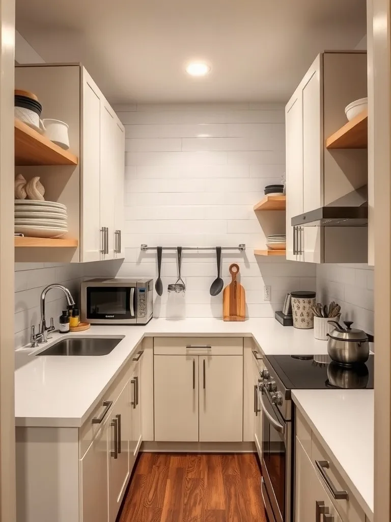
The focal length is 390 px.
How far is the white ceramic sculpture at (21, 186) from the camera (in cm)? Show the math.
Edges: (20, 173), (20, 199)
Physical size ≈ 11.4 cm
Size in the image = 199 − 173 = 26 px
Depth = focal length × physical size ÷ size in the image = 390 × 11.4 ÷ 26 = 171.0 cm
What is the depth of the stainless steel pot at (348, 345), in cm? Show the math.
Edges: (347, 320), (347, 365)
Physical size ≈ 21.0 cm
Size in the image = 365 − 320 = 45 px
Depth = focal length × physical size ÷ size in the image = 390 × 21.0 ÷ 45 = 182.0 cm
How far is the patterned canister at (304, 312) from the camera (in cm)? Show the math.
Edges: (302, 291), (302, 329)
Physical size ≈ 27.6 cm
Size in the image = 329 − 291 = 38 px
Depth = focal length × physical size ÷ size in the image = 390 × 27.6 ÷ 38 = 283.3 cm
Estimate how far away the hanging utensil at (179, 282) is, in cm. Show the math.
Edges: (177, 247), (177, 293)
Physical size ≈ 37.9 cm
Size in the image = 293 − 247 = 46 px
Depth = focal length × physical size ÷ size in the image = 390 × 37.9 ÷ 46 = 321.3 cm
